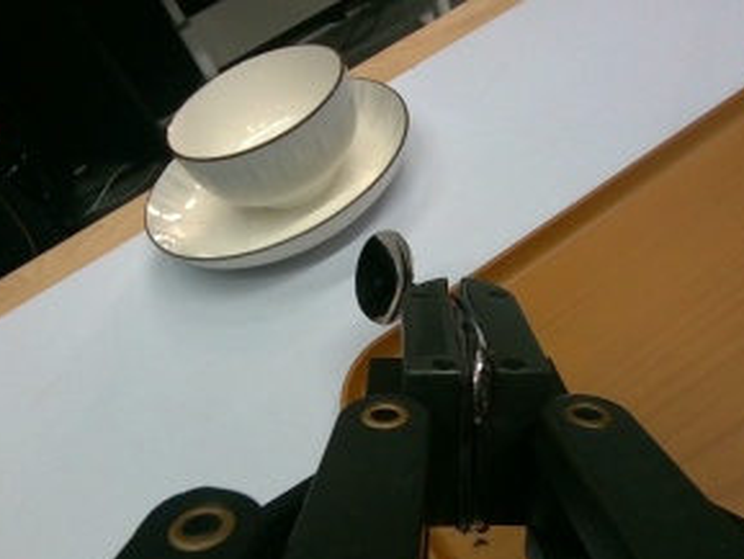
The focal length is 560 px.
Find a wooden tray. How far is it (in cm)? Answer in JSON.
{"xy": [729, 289], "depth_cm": 23.2}
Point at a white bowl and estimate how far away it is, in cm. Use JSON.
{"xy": [240, 112], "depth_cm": 36.8}
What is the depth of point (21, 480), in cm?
29.0
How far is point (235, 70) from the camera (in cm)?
36.3
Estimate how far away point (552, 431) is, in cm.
7.2
